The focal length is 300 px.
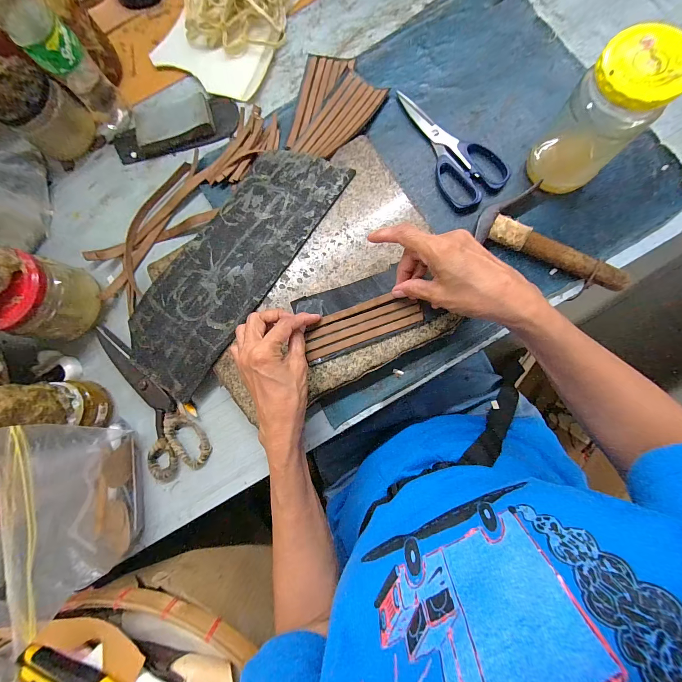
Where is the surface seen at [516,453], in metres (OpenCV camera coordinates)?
(0.217, 0.139, 0.365)

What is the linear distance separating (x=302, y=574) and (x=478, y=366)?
36.1cm

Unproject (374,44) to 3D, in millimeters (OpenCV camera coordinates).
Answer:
(45, -403, 403)

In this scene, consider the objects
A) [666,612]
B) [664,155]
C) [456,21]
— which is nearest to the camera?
[666,612]

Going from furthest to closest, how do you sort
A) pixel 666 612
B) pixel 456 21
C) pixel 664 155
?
pixel 456 21
pixel 664 155
pixel 666 612

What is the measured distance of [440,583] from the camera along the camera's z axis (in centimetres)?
20.9

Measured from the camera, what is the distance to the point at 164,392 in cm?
36.9

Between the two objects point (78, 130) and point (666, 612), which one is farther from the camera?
point (78, 130)

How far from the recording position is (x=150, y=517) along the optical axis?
36.4 centimetres

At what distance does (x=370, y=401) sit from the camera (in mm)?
355

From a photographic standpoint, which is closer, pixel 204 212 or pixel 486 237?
pixel 486 237

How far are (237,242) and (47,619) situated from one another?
1.291 feet

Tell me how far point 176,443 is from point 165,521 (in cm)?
9.3

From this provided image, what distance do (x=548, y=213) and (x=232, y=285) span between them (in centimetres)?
39.4

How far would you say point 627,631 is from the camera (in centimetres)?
15.0

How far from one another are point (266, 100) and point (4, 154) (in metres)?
0.35

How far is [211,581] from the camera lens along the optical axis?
376 mm

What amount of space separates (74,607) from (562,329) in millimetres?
528

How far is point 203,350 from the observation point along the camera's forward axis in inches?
13.87

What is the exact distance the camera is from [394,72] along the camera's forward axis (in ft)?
1.30

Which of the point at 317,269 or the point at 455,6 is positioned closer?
the point at 317,269

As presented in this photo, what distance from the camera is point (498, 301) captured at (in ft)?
0.80

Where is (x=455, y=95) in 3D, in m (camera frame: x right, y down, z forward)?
(0.149, -0.320, 0.386)
